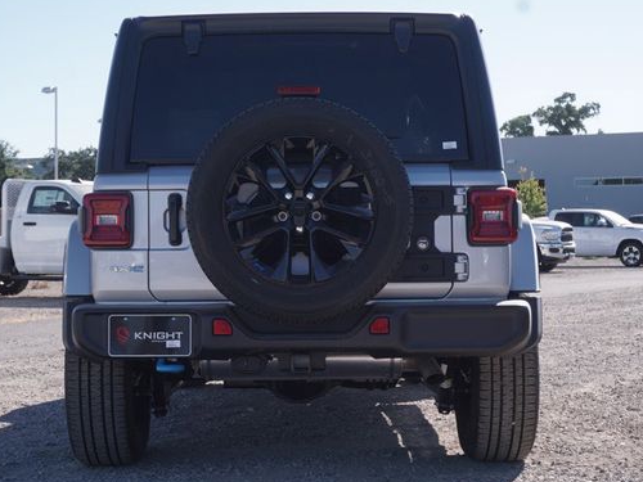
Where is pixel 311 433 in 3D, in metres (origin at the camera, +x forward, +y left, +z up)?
(6.03, 0.06, -1.18)

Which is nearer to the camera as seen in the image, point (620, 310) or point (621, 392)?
point (621, 392)

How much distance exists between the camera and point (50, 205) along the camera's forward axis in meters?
17.0

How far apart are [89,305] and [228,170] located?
3.14 feet

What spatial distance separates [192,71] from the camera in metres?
4.87

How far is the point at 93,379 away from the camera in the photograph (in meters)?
4.79

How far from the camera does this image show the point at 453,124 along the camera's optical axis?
4.77 meters

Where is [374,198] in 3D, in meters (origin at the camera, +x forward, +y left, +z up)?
(4.17, -0.23, 0.18)

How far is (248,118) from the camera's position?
4.19 m

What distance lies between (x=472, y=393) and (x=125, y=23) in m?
2.52

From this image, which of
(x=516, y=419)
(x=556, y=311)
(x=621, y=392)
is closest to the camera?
(x=516, y=419)

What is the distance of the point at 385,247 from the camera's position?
411 cm

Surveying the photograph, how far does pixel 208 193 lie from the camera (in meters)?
4.16

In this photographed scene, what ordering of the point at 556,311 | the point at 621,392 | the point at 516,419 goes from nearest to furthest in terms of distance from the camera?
the point at 516,419, the point at 621,392, the point at 556,311

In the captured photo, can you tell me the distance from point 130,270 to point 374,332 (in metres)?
1.16

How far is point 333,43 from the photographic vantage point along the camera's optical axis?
488 centimetres

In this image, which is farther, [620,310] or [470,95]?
[620,310]

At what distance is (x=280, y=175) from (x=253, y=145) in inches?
7.7

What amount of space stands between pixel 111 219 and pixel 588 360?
603cm

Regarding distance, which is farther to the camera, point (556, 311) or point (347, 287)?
point (556, 311)

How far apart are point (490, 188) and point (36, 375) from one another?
5.27 metres

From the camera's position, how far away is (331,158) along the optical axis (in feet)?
14.0

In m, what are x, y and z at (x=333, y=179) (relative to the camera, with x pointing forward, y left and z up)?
(4.18, -0.05, 0.26)
